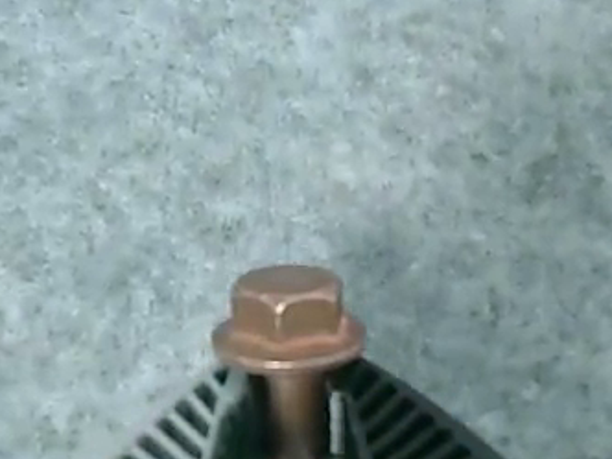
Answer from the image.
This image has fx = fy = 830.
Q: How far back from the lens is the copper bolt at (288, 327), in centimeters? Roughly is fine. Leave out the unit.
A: 11
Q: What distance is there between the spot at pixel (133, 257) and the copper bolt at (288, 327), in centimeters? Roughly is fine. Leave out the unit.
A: 6
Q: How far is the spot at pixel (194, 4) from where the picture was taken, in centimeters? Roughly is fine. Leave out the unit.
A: 18
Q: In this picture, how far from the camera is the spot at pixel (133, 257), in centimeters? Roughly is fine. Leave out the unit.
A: 16
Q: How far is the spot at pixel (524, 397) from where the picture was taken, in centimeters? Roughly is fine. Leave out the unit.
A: 16
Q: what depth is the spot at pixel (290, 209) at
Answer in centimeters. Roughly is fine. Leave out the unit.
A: 17
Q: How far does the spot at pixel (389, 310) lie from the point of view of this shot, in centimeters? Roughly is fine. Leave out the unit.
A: 16
